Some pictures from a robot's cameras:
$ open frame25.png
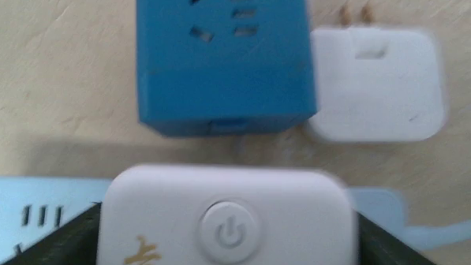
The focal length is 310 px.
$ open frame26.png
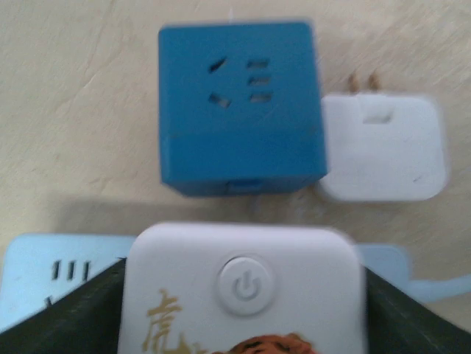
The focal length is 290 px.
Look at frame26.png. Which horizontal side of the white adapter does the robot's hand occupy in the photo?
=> left
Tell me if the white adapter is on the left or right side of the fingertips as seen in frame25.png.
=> right
